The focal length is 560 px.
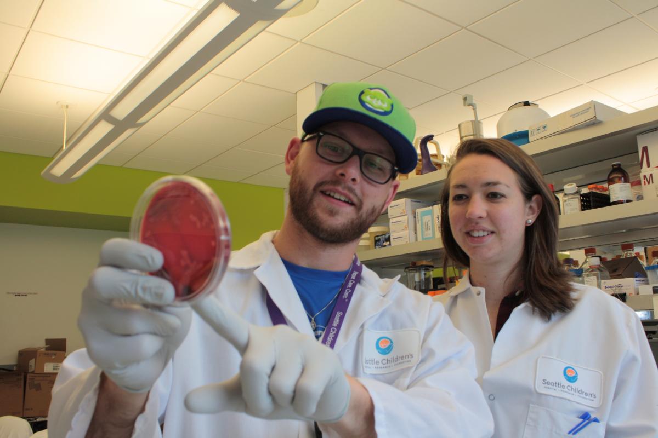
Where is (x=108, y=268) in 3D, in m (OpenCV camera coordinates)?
(-0.27, 0.06, 0.69)

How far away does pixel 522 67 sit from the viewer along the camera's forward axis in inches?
171

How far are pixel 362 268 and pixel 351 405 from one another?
1.95 ft

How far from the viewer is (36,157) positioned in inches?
240

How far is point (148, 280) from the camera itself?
670 millimetres

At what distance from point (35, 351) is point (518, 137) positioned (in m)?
5.21

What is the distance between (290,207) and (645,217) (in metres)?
1.67

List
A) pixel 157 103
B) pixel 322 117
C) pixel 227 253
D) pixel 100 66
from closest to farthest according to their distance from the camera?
pixel 227 253 → pixel 322 117 → pixel 157 103 → pixel 100 66

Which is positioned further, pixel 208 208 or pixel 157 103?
pixel 157 103

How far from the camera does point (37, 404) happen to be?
219 inches

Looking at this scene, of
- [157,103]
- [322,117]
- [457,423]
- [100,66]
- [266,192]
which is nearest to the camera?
[457,423]

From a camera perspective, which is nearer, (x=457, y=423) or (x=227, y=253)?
(x=227, y=253)

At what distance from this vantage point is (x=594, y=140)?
2.46m

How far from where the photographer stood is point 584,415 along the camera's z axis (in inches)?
63.0

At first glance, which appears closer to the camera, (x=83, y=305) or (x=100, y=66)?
(x=83, y=305)

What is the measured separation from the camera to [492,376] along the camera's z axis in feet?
5.38

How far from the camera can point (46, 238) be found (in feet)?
21.9

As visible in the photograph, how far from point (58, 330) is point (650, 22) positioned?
6493 mm

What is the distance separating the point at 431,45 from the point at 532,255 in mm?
2466

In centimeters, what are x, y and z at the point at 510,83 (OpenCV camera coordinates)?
(148, -111, 460)

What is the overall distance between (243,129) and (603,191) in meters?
3.63

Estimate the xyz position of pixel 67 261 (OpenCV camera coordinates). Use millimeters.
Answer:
(-3136, 516, 6727)

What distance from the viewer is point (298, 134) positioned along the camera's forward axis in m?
5.07
